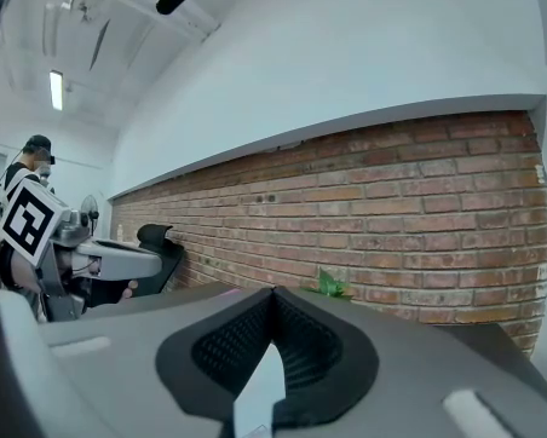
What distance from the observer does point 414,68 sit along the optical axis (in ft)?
1.16

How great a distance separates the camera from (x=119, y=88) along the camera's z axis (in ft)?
6.93

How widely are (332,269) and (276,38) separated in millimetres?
1122

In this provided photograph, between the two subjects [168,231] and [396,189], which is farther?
[168,231]

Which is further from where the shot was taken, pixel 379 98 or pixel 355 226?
pixel 355 226

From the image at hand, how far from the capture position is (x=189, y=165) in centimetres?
103.6

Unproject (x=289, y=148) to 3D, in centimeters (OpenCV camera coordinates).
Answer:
(7.3, -31.4, 76.8)

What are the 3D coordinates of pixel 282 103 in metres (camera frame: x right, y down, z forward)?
(0.036, -0.455, 0.634)

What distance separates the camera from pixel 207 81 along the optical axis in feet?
3.34

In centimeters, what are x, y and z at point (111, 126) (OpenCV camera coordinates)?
(-400.7, -216.1, 325.3)

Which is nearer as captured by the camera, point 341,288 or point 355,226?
point 341,288

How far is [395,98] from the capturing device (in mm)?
401

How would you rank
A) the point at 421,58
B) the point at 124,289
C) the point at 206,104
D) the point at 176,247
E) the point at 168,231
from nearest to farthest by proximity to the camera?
the point at 124,289 → the point at 421,58 → the point at 206,104 → the point at 176,247 → the point at 168,231

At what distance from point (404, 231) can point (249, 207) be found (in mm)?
659

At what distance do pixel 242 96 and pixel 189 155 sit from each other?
0.49m

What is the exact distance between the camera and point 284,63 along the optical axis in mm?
634

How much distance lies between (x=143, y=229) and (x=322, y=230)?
4.157ft

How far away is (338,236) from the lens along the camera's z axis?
0.63 metres

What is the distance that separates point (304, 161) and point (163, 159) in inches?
46.17

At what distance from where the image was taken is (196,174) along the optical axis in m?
1.20

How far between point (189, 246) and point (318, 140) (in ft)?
3.42

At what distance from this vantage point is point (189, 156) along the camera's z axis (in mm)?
1022

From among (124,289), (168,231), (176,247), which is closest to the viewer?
(124,289)
